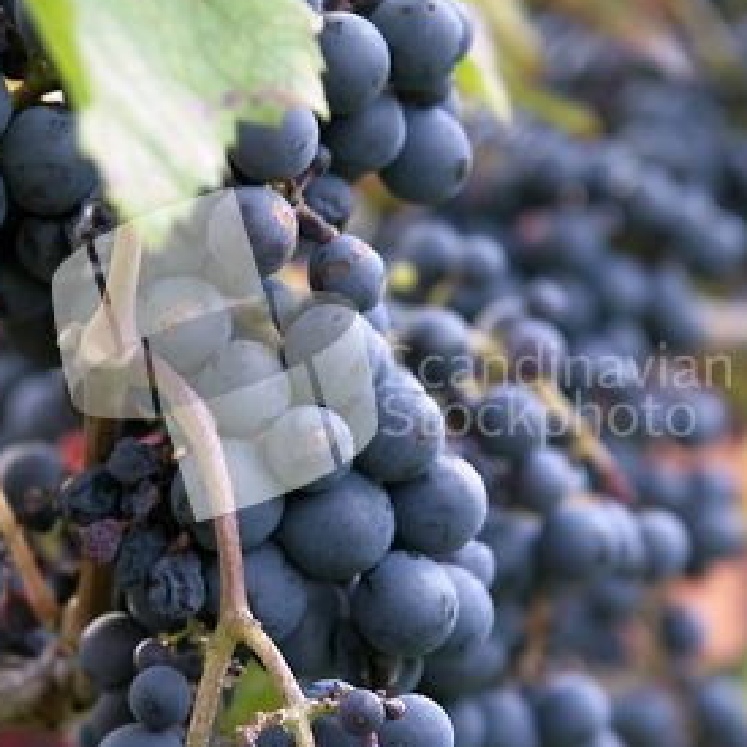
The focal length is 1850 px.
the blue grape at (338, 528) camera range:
236 mm
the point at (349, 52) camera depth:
242 mm
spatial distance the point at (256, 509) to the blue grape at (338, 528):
11 mm
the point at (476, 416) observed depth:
309 mm
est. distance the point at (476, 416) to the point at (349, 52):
86 mm
